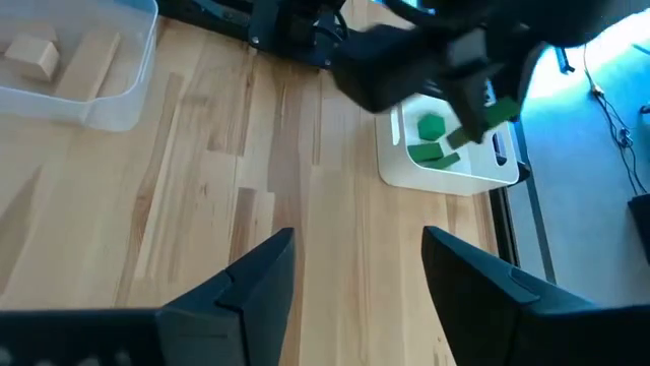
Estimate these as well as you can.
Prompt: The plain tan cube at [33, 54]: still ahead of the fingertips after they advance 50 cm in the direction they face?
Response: nope

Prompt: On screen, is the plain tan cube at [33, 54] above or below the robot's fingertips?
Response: above

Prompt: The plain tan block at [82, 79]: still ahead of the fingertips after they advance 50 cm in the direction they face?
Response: nope

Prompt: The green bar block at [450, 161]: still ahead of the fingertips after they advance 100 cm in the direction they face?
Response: nope

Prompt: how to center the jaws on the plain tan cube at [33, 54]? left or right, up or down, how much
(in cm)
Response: 31 cm to the left, then 6 cm up

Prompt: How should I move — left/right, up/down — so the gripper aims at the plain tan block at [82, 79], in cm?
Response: 28 cm to the left, then 4 cm up

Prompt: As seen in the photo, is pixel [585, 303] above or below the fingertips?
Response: below

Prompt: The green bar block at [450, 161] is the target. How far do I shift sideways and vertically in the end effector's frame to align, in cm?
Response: 18 cm to the right, then 9 cm down

